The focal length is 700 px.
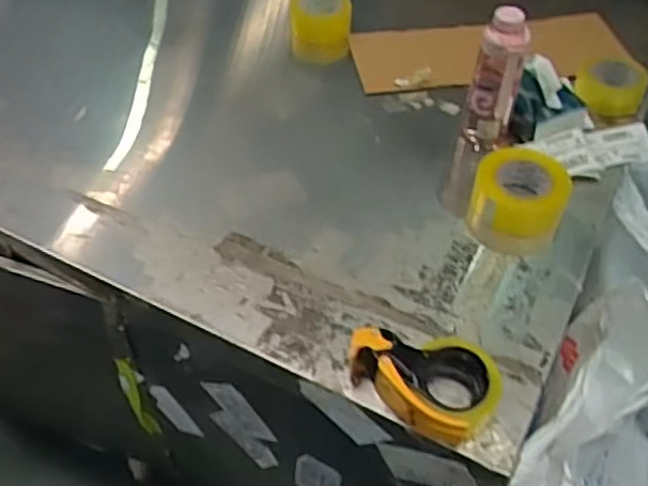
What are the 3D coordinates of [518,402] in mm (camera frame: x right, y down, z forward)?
(234, 192, 846)

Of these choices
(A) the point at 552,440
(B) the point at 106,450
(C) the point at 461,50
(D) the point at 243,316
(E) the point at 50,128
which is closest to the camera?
(D) the point at 243,316

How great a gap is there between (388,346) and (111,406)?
93.9 cm

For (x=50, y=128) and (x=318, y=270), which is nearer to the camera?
(x=318, y=270)

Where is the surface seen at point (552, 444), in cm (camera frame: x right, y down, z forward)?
(33.8, 29.9, 104.1)

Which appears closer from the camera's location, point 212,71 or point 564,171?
point 564,171

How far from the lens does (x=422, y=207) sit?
1.057 meters

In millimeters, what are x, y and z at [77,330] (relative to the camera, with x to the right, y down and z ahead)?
(-549, 195, 1563)

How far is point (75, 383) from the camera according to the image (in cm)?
156.7

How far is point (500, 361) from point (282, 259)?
320mm

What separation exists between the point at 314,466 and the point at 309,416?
0.110 m

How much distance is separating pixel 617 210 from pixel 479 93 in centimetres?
39.6

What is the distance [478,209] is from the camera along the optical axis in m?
1.059

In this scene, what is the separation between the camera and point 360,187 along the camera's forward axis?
1060 mm

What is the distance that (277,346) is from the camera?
2.895ft

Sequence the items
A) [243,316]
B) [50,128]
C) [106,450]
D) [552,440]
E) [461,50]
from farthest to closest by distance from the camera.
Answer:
[106,450], [461,50], [50,128], [552,440], [243,316]

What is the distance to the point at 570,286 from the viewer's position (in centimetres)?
95.6

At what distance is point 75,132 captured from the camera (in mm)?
1148

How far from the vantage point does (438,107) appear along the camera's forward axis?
1.197m

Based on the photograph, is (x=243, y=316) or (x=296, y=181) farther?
(x=296, y=181)

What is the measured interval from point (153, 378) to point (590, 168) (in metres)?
0.760

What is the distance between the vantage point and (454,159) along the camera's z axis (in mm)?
1171

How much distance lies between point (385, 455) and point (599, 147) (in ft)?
2.015
